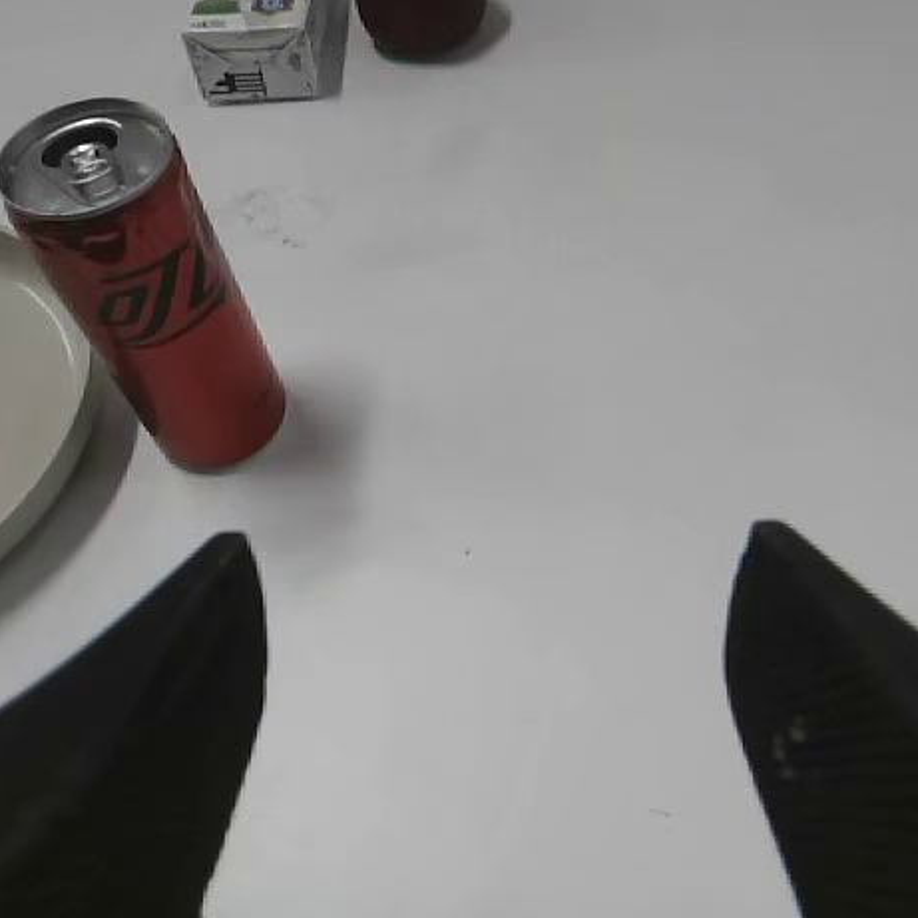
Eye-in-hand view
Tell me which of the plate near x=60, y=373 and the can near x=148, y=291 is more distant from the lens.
the plate
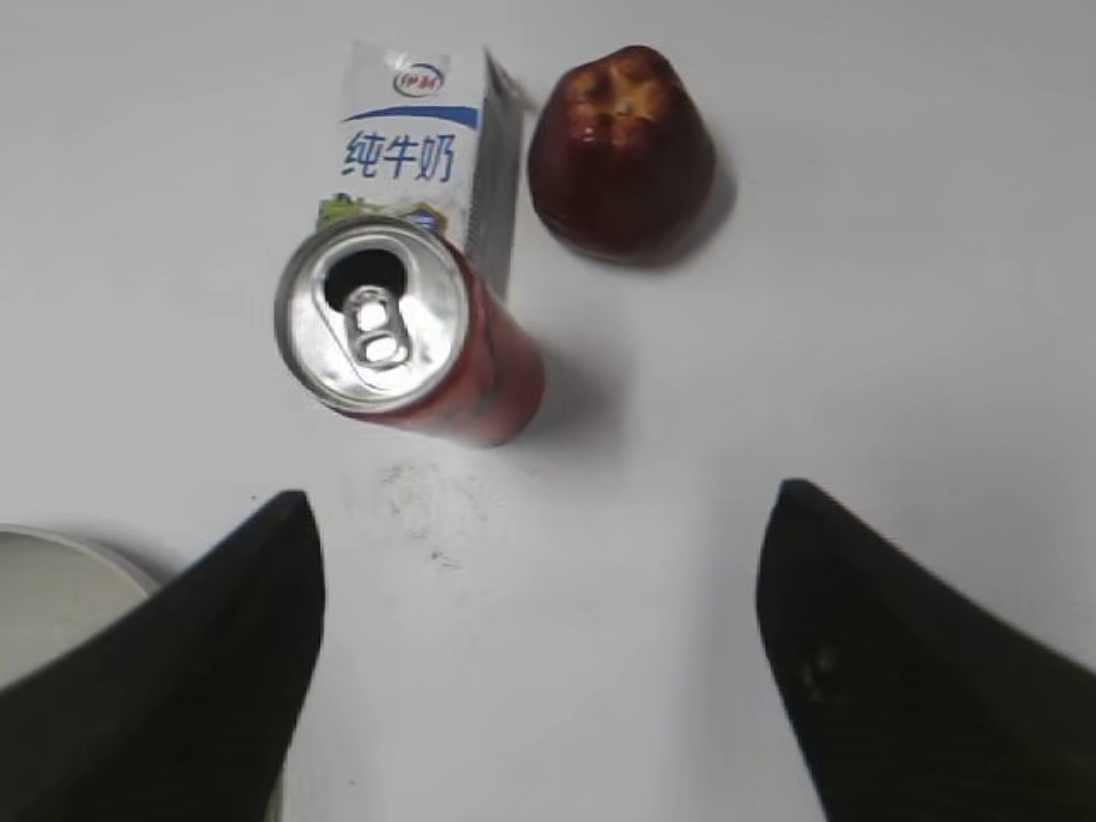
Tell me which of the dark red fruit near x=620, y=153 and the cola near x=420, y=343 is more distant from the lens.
the dark red fruit
